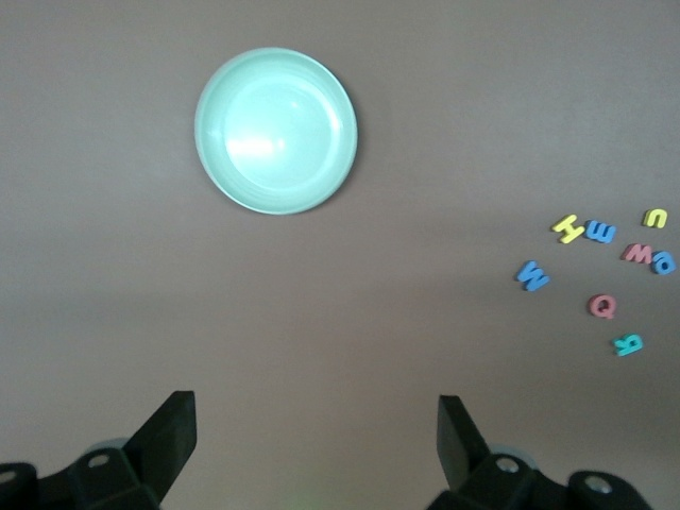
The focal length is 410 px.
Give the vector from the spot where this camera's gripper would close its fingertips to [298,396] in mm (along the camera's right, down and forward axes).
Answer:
(-56, 140, 441)

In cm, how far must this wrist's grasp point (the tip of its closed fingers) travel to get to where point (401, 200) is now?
42.2

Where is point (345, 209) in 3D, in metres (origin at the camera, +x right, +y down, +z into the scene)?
(0.003, -0.067, 0.554)

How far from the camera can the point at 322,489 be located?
0.63 m

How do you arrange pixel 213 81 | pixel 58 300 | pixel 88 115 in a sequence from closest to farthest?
pixel 213 81 → pixel 88 115 → pixel 58 300

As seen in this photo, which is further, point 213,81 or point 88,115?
point 88,115

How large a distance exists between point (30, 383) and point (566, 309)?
786 mm

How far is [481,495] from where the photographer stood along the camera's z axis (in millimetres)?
91

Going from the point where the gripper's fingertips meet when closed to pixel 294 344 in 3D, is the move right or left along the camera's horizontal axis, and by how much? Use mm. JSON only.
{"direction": "left", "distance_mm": 59}

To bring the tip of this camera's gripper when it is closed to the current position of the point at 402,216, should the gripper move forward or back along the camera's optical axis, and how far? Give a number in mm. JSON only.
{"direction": "forward", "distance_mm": 392}

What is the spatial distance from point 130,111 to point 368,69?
0.31m

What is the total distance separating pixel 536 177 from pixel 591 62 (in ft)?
0.52

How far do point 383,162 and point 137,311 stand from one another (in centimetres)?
40.1

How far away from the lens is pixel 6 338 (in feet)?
1.93

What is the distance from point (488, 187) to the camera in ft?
1.80

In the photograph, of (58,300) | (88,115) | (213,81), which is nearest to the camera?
(213,81)

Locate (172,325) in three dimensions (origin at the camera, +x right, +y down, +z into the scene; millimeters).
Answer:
(-243, 94, 584)

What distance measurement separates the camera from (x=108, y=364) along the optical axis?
1.954 feet

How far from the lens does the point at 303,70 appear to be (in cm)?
51.0

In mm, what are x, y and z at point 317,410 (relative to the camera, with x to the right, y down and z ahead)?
(-39, 224, 609)

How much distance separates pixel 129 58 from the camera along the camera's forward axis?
0.52 m

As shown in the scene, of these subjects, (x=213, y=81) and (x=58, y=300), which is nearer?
(x=213, y=81)

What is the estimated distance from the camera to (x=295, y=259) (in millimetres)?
567

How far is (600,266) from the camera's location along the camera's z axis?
22.50 inches

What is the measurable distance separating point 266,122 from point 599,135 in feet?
1.44

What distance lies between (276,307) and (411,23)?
41.0cm
